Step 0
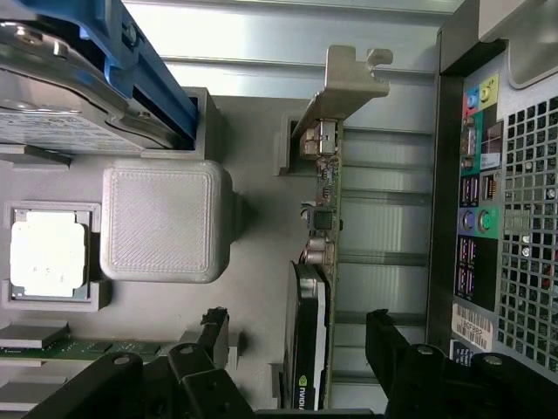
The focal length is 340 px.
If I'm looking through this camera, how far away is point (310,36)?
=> About 8.8 in.
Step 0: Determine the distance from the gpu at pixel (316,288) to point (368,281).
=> About 3.6 in.
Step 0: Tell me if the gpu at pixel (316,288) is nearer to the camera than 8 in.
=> Yes.
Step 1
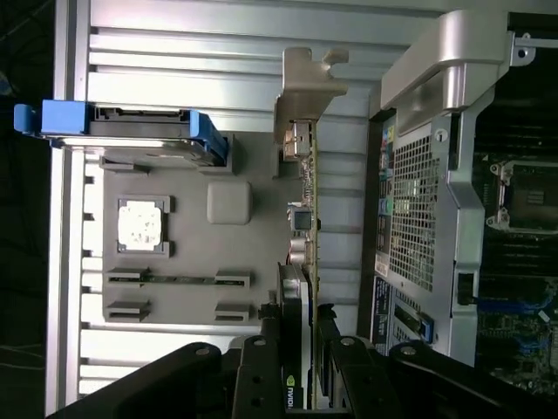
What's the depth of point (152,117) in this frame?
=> About 8.5 in.
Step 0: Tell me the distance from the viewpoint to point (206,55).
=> About 8.8 in.
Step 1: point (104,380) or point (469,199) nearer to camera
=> Point (469,199).
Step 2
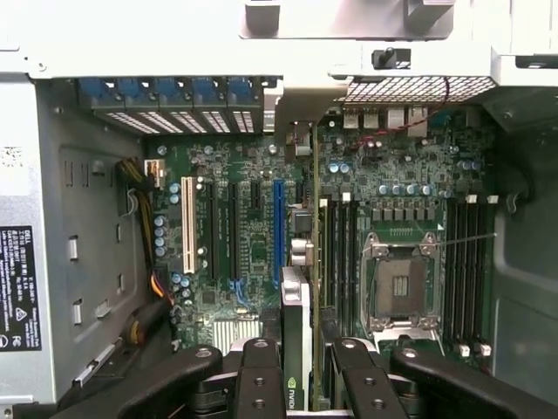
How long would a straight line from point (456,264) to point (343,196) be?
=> About 5.2 in.
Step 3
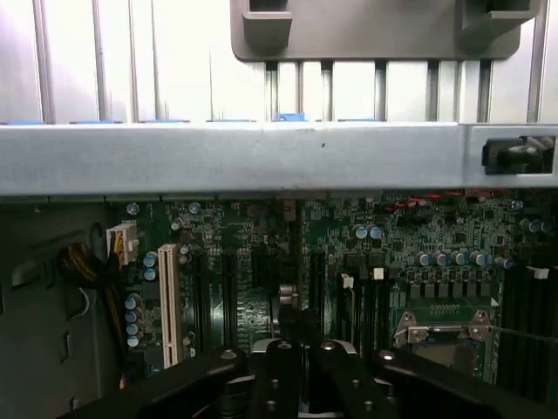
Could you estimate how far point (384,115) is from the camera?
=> About 9.9 in.
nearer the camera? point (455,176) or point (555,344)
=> Point (455,176).
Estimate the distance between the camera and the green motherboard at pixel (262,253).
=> About 9.4 in.
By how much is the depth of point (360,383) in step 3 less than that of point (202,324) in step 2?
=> 9.2 in.
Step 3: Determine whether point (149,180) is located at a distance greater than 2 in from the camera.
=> Yes.
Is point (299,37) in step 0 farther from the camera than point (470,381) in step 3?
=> Yes.
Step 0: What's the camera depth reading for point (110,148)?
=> About 7.4 in.
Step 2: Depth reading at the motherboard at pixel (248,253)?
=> About 12.5 in.
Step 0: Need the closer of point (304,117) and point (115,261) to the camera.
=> Point (115,261).
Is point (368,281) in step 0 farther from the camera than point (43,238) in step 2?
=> Yes.
